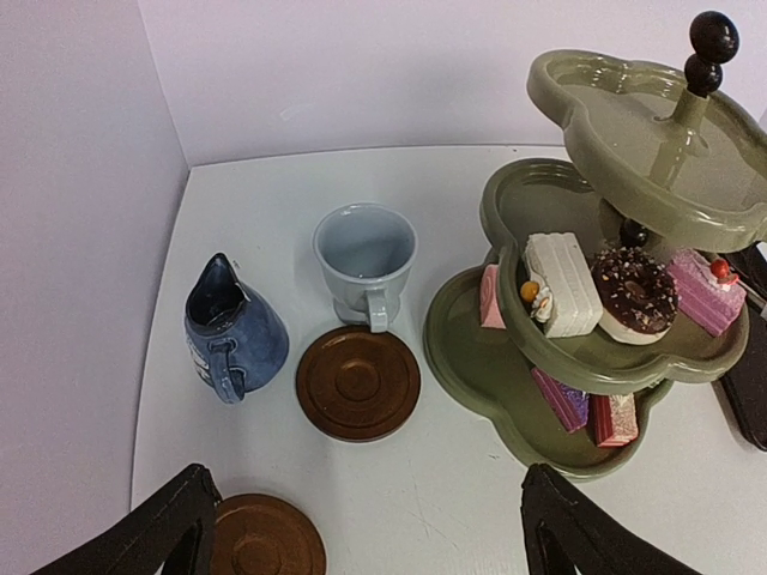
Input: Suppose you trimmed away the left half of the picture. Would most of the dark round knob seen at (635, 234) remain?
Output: yes
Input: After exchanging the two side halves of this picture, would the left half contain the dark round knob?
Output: yes
